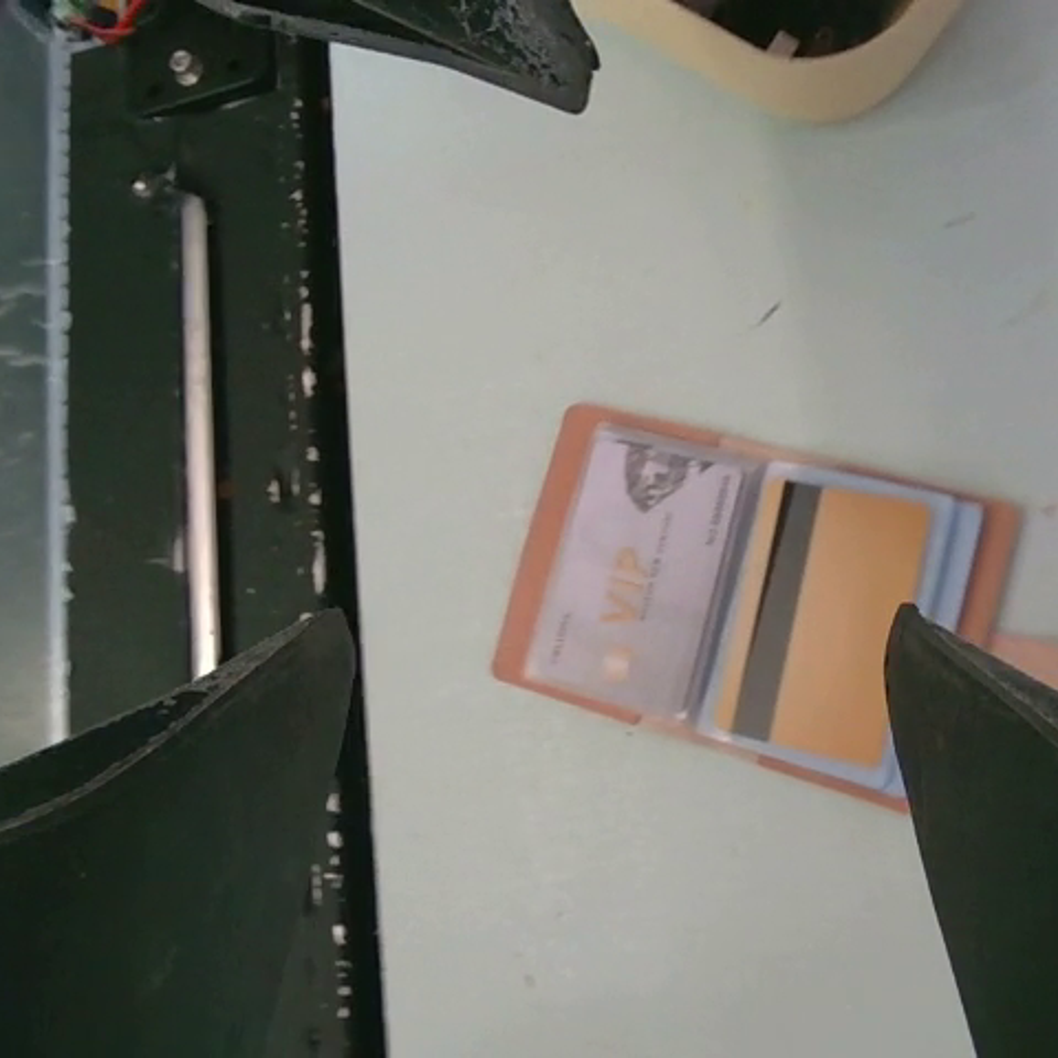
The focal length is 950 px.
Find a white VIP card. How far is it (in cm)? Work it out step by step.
Position in the image: (646, 545)
Edge pixels: (604, 700), (677, 443)
Apparent size = √((677 - 604)² + (700 - 443)²) = 267 px
Physical size ≈ 9.3 cm
Distance from the camera = focal length · physical size / apparent size = 950 · 9.3 / 267 = 33.1 cm
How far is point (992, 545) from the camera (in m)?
0.305
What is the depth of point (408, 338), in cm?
37.6
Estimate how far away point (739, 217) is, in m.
0.349
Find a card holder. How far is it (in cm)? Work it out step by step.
Position in the image: (730, 556)
Edge pixels: (803, 778), (882, 475)
Apparent size = √((882 - 803)² + (778 - 475)²) = 313 px
Physical size ≈ 10.2 cm
Distance from the camera = focal length · physical size / apparent size = 950 · 10.2 / 313 = 31.0 cm
